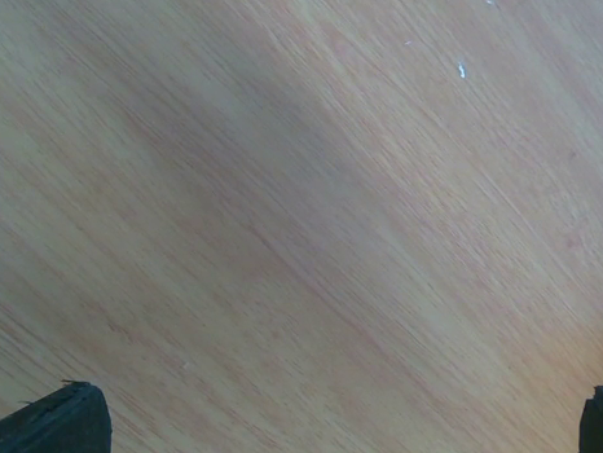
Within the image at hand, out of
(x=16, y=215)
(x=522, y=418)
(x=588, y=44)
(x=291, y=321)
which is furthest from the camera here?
(x=588, y=44)

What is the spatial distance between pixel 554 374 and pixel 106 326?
7.89 inches

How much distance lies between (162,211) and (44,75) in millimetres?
53

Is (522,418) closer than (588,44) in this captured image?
Yes

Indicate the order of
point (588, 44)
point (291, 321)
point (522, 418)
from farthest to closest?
point (588, 44)
point (522, 418)
point (291, 321)

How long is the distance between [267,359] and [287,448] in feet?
0.10

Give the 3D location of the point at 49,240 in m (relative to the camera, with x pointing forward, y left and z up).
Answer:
(0.149, 0.071, -0.004)

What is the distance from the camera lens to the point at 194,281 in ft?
0.54

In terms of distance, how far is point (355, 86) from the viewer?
21.9 centimetres

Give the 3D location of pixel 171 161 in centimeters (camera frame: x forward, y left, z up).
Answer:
(17.2, 4.3, 2.2)

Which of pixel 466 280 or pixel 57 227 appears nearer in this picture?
pixel 57 227

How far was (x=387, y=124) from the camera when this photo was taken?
22.1cm

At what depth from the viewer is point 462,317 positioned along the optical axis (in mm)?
214

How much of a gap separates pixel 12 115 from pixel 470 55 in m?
0.21

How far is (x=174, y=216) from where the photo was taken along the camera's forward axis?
0.550 ft

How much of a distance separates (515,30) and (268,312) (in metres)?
0.23

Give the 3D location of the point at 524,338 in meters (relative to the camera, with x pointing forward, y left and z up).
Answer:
(0.229, -0.105, -0.053)

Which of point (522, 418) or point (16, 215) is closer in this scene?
point (16, 215)

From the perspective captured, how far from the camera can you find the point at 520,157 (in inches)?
10.28

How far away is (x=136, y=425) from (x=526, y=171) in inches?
8.59

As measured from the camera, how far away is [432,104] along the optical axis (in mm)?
239

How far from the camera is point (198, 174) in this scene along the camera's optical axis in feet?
0.57

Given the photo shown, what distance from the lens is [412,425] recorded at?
18.9cm
